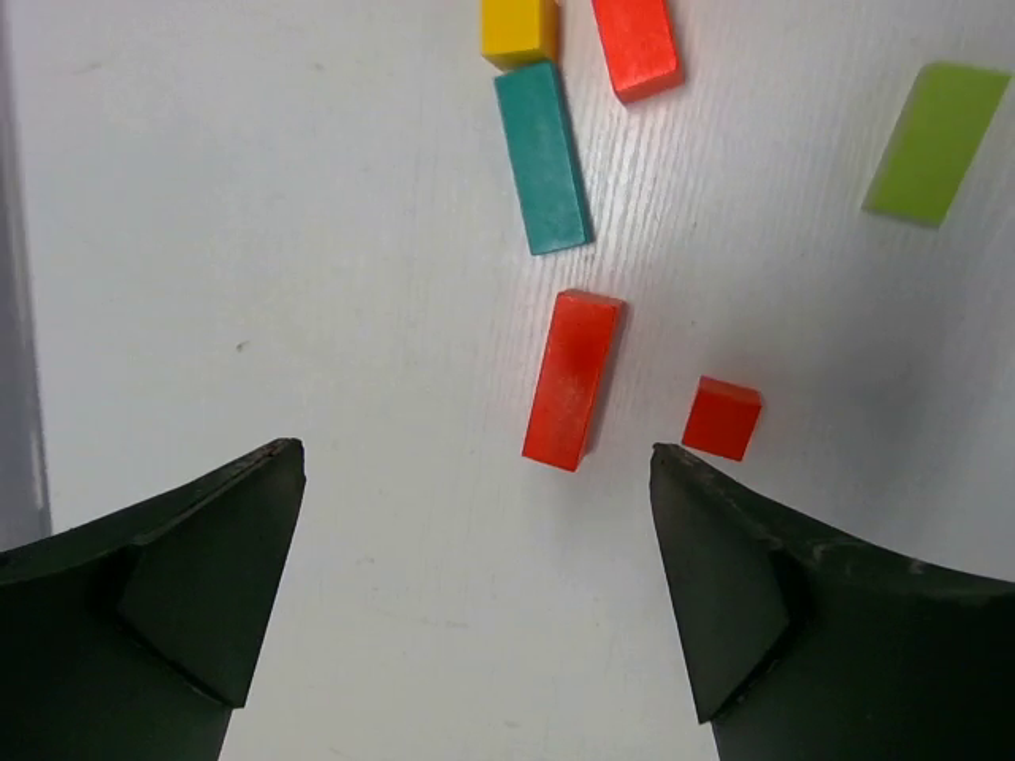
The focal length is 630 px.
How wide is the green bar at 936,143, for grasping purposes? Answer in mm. 28 mm
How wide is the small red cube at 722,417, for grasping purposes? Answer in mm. 25 mm
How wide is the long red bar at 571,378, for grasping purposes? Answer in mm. 25 mm
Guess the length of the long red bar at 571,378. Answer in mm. 77 mm
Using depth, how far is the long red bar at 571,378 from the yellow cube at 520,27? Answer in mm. 140 mm
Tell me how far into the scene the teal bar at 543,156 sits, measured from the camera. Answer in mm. 260 mm
